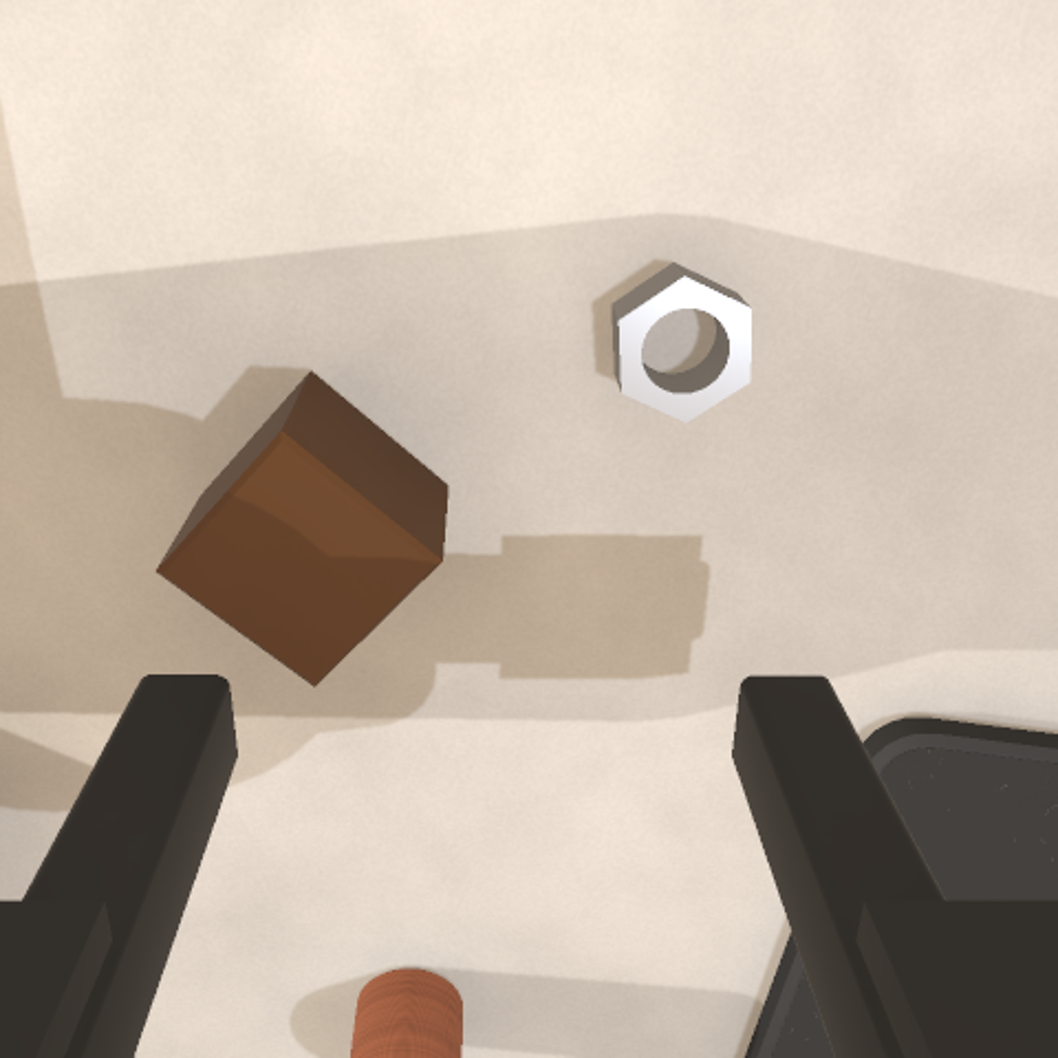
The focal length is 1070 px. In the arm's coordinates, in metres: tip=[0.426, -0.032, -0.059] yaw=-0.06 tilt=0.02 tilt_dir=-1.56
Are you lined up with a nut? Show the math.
Nut: pixel (704, 375)
Spot straight below the gripper: (485, 594)
Gap right in the image: about 0.034 m
Gap up in the image: about 0.042 m
Image right, in the arm's axes = (cos(yaw), sin(yaw)) = (cos(-0.06), sin(-0.06)) = (0.998, -0.060)
Image up, in the arm's axes = (-sin(yaw), cos(yaw)) = (0.060, 0.998)
Move = gap right * image right + gap up * image up = 0.034 * (0.998, -0.060) + 0.042 * (0.060, 0.998) = (0.036, 0.040) m
New position = tip + move = (0.426, -0.032) + (0.036, 0.040) = (0.462, 0.008) m
Length of the move = sqrt(0.036^2 + 0.040^2) = 0.054 m
Lined up (within 0.02 m)? 0.054 >= 0.02, so no
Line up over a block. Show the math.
Block: pixel (311, 532)
Spot straight below the gripper: (485, 594)
Gap right in the image: about -0.025 m
Gap up in the image: about 0.027 m
Image right, in the arm's axes = (cos(yaw), sin(yaw)) = (cos(-0.06), sin(-0.06)) = (0.998, -0.060)
Image up, in the arm's axes = (-sin(yaw), cos(yaw)) = (0.060, 0.998)
Move = gap right * image right + gap up * image up = -0.025 * (0.998, -0.060) + 0.027 * (0.060, 0.998) = (-0.023, 0.028) m
New position = tip + move = (0.426, -0.032) + (-0.023, 0.028) = (0.403, -0.004) m
Length of the move = sqrt((-0.023)^2 + 0.028^2) = 0.036 m
Lined up before the move (within 0.02 m)? 0.036 >= 0.02, so no
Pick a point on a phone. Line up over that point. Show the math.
Phone: pixel (1019, 836)
Spot straight below the gripper: (485, 594)
Gap right in the image: about 0.100 m
Gap up in the image: about -0.046 m
Image right, in the arm's axes = (cos(yaw), sin(yaw)) = (cos(-0.06), sin(-0.06)) = (0.998, -0.060)
Image up, in the arm's axes = (-sin(yaw), cos(yaw)) = (0.060, 0.998)
Move = gap right * image right + gap up * image up = 0.100 * (0.998, -0.060) + (-0.046) * (0.060, 0.998) = (0.097, -0.052) m
New position = tip + move = (0.426, -0.032) + (0.097, -0.052) = (0.523, -0.084) m
Length of the move = sqrt(0.097^2 + (-0.052)^2) = 0.110 m
Lined up before the move (within 0.02 m)? 0.110 >= 0.02, so no
